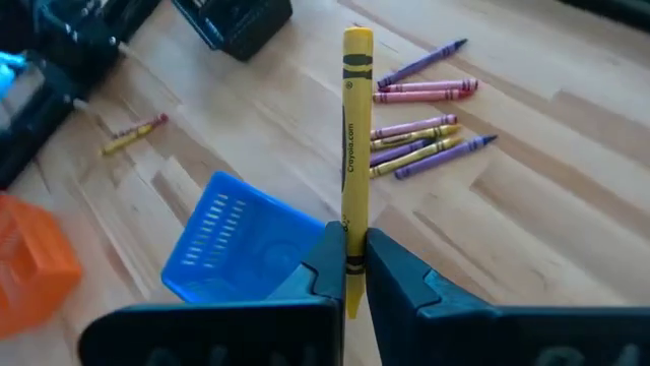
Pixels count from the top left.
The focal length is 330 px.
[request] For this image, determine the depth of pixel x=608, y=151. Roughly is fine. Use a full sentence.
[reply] The camera sees pixel x=608, y=151 at a depth of 0.25 m.
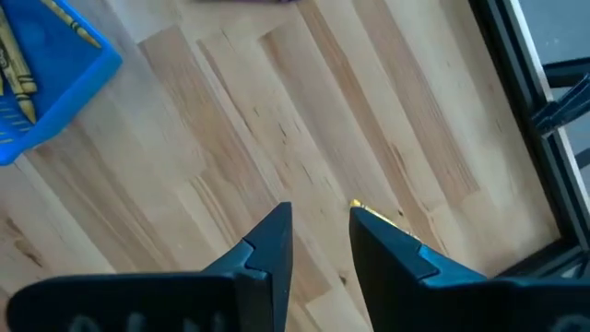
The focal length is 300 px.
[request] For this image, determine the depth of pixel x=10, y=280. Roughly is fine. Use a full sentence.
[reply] The camera sees pixel x=10, y=280 at a depth of 0.27 m.
